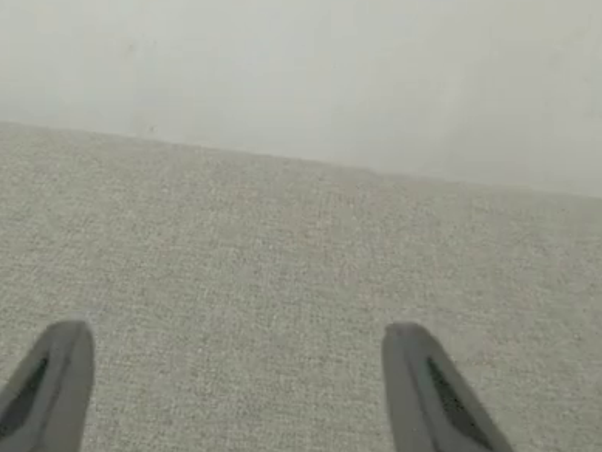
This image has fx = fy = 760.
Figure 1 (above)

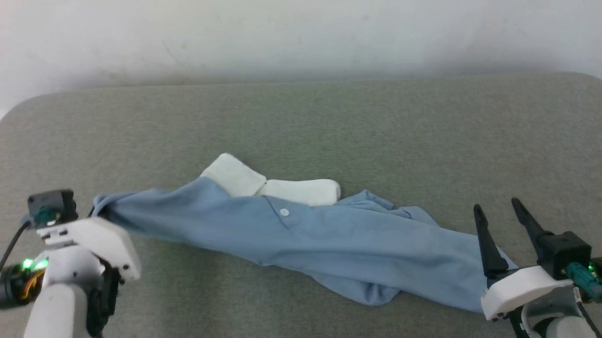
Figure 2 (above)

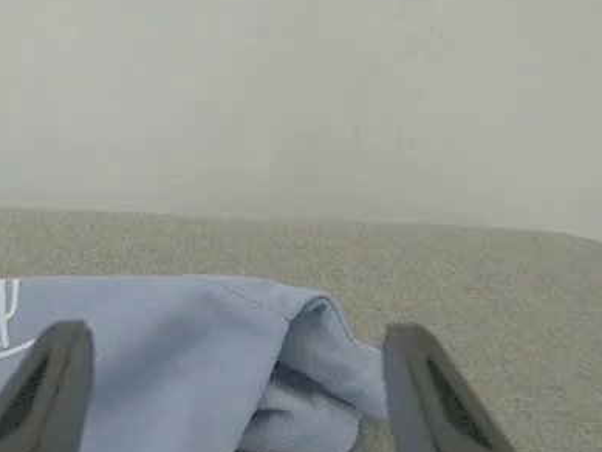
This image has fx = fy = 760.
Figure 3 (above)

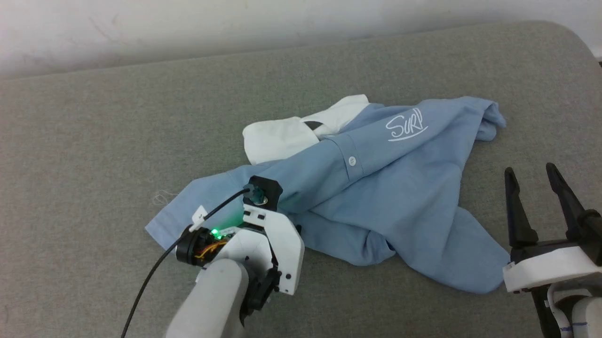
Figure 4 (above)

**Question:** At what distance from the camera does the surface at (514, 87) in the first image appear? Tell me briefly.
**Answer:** Approximately 54.4 cm.

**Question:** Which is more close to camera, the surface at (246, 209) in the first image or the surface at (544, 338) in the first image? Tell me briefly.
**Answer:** the surface at (544, 338) in the first image

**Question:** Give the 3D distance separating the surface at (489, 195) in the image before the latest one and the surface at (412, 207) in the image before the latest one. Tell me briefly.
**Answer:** Straight line: 6.1 cm.

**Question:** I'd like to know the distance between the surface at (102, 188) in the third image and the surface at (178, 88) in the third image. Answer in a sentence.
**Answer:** The distance is about 9.9 cm.

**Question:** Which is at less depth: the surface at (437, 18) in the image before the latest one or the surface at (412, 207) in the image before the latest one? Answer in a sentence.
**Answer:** The surface at (437, 18) in the image before the latest one is closer to the camera.

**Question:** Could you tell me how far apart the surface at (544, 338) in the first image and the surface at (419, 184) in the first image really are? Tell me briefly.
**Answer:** About 13.2 cm.

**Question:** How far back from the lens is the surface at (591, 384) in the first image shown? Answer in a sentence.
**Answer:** It's 29.5 cm away.

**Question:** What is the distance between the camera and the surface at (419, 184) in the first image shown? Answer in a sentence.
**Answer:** The depth is 42.3 cm.

